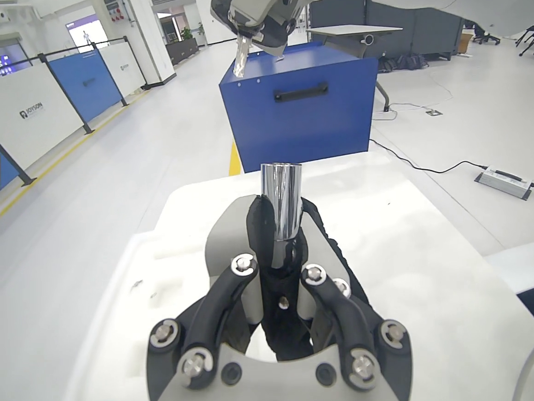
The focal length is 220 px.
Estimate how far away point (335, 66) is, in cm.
53.8
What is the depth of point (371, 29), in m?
1.853
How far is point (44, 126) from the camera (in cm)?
261.7
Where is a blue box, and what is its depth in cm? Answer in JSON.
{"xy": [298, 114], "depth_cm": 59.5}
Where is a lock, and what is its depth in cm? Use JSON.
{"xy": [281, 201], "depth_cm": 11.0}
